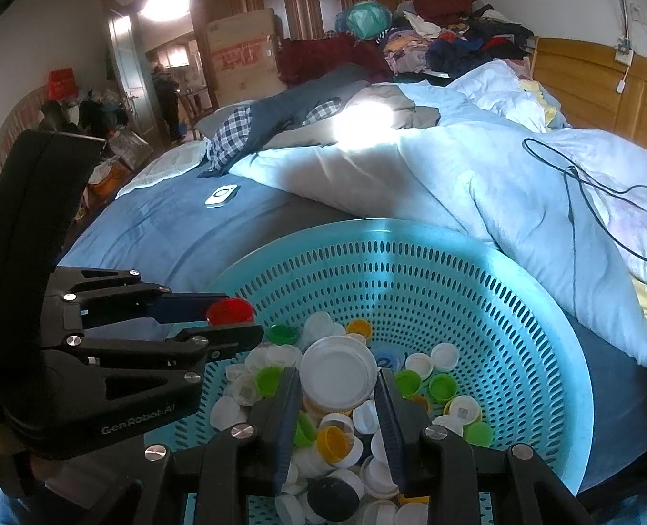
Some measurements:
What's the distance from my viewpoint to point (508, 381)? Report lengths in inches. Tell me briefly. Maybe 9.0 inches.
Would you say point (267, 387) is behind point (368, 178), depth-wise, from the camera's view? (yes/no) no
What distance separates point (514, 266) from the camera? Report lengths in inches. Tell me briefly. Depth: 9.5 inches.
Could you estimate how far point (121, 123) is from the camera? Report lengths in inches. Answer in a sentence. Point (121, 123) sits about 66.1 inches away.
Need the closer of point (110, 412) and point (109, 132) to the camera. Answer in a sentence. Point (110, 412) sits closer.
